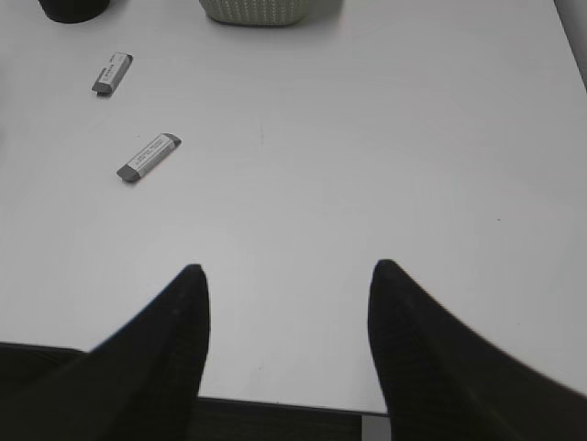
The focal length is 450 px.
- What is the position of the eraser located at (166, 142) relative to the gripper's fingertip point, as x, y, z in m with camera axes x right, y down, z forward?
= -0.117, -0.081, 0.293
